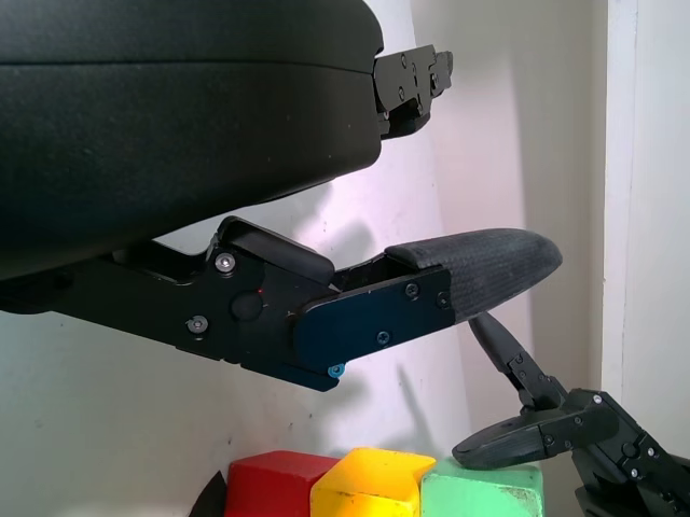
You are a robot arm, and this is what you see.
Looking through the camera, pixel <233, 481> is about 0.22 m away.
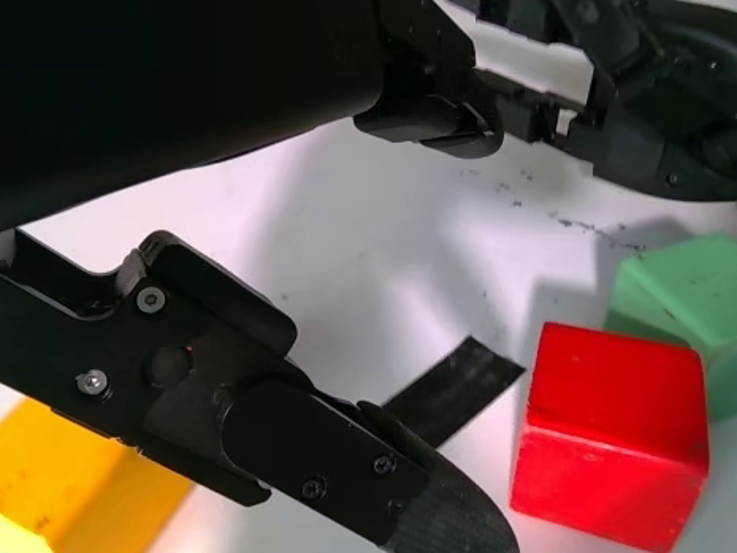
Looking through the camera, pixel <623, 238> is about 0.32 m away.
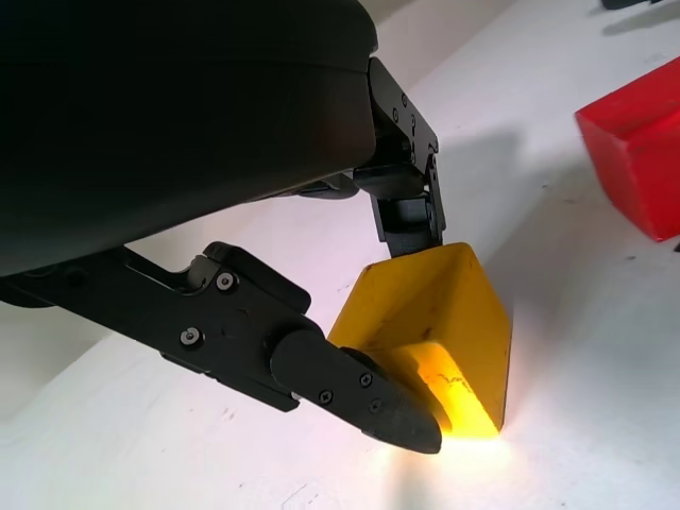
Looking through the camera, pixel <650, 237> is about 0.17 m away.
